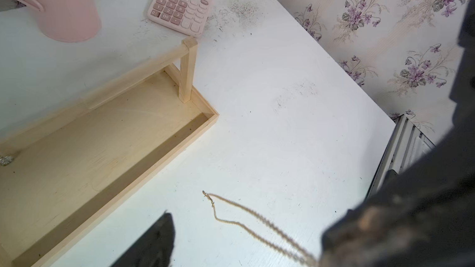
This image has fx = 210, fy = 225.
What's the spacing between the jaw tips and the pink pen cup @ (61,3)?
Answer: 42.6 centimeters
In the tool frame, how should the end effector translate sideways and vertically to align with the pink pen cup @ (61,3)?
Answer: 30.7 centimeters to the left, 6.9 centimeters up
